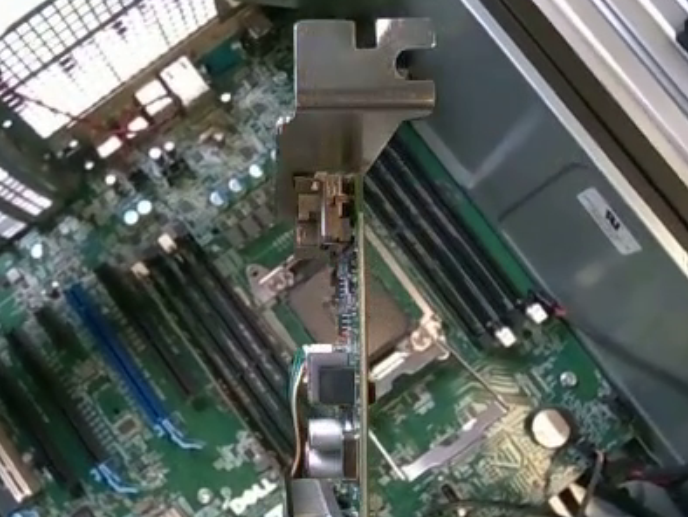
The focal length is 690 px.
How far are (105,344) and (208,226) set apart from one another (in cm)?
8.7

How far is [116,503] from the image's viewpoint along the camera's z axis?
0.35 m

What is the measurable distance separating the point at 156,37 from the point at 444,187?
173 millimetres

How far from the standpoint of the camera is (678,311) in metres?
0.27

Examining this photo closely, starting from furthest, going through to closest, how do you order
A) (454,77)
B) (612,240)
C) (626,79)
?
(626,79) > (454,77) > (612,240)

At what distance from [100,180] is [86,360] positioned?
0.10 m

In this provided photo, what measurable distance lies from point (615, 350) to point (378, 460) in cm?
13.1

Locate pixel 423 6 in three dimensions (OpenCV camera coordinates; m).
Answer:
(0.031, -0.101, 0.285)

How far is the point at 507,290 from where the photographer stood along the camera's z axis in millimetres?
380

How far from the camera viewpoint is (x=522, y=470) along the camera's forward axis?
371 millimetres

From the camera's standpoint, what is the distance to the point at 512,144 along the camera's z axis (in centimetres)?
30.4

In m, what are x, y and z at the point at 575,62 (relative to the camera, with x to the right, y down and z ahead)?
(0.077, -0.066, 0.244)

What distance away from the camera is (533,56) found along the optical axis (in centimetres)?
24.6

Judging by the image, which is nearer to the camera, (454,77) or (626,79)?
(454,77)

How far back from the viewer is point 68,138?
14.07 inches

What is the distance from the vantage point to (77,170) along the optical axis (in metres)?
0.38

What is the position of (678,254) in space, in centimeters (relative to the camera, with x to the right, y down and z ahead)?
(10.9, -0.1, 23.9)

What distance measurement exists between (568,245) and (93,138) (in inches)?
9.86

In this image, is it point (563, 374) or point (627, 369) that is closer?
point (627, 369)

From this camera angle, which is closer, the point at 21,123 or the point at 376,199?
the point at 21,123

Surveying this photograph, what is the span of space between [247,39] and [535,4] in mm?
195

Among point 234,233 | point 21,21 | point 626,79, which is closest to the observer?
point 21,21

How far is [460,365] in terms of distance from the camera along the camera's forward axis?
37.7 cm
